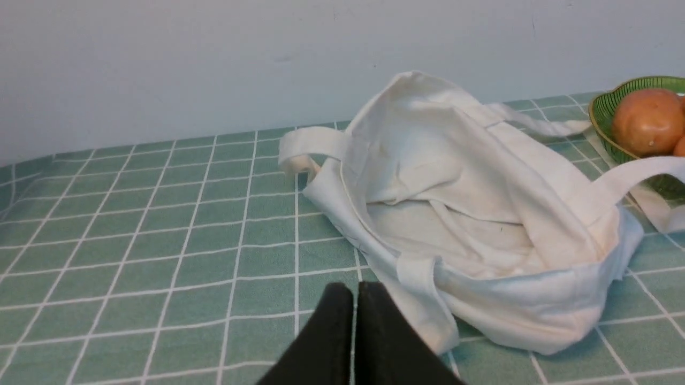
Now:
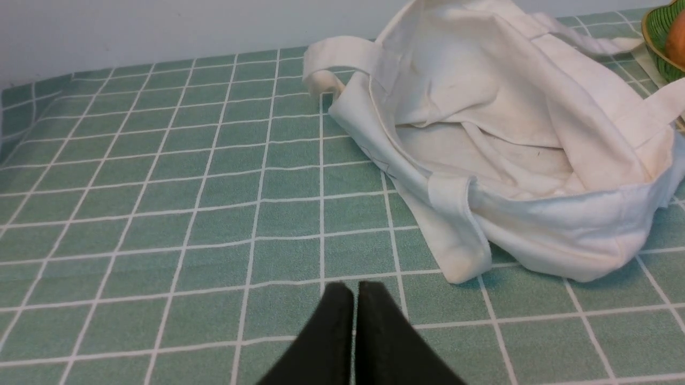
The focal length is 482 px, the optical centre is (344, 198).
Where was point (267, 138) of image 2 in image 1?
[244, 216]
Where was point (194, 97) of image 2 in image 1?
[173, 176]
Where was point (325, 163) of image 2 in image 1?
[300, 240]
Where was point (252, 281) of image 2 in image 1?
[226, 362]
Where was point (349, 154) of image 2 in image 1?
[323, 231]
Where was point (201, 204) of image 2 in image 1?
[177, 284]
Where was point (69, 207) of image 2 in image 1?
[44, 289]
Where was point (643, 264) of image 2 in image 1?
[603, 335]
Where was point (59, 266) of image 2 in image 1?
[30, 351]
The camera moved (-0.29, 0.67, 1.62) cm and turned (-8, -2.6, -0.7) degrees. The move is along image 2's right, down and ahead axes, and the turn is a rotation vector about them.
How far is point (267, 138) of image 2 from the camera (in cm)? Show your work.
Same point in image 1: (244, 216)
Lens distortion: small
Corrected for the turn = (244, 216) rotated by (8, 2.6, 0.7) degrees = (266, 148)
Disparity in y = 148 - 138 = 10 px
Pixels from centre = 148 - 198 = -50 px
Depth = (focal length * move down - pixels from centre * move ahead) / disparity = (482 * 0.67 - (-50) * 1.62) / 10 = (322.94 - (-81)) / 10 = 403.94 / 10 = 40.4 cm
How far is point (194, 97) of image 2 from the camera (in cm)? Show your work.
Same point in image 1: (173, 176)
Lens distortion: small
Corrected for the turn = (173, 176) rotated by (8, 2.6, 0.7) degrees = (195, 107)
Disparity in y = 107 - 97 = 10 px
Pixels from centre = 107 - 198 = -91 px
Depth = (focal length * move down - pixels from centre * move ahead) / disparity = (482 * 0.67 - (-91) * 1.62) / 10 = (322.94 - (-147.42)) / 10 = 470.36 / 10 = 47.0 cm
